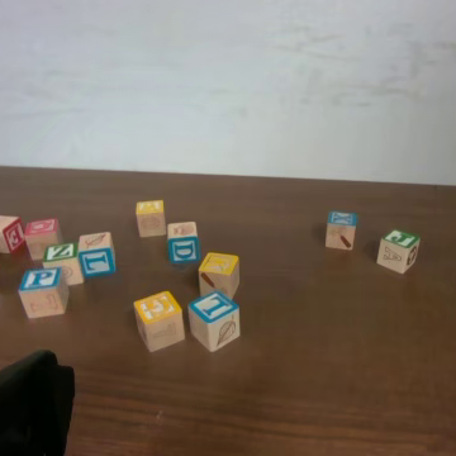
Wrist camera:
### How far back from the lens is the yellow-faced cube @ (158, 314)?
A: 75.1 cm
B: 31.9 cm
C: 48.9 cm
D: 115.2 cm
B

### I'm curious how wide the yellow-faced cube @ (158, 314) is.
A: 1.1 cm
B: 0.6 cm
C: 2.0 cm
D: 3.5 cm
D

